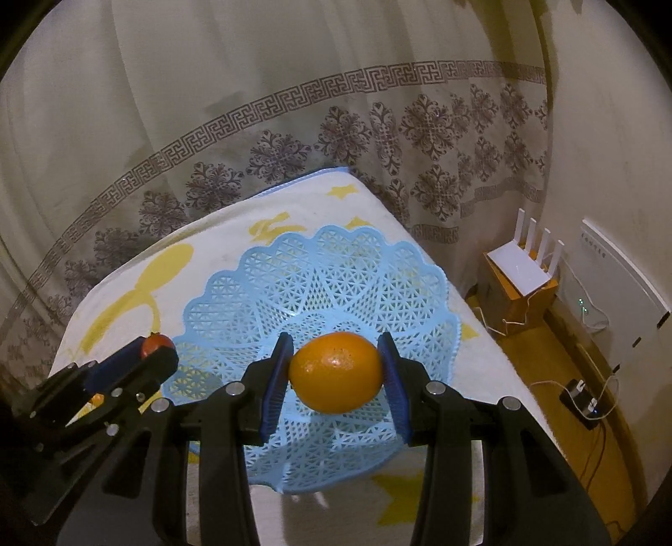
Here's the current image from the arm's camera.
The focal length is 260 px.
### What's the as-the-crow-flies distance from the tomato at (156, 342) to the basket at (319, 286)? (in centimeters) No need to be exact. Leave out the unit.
16

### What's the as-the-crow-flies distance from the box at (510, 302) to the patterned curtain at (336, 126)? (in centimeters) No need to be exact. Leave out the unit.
72

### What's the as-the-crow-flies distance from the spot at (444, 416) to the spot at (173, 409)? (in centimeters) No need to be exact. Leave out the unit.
8

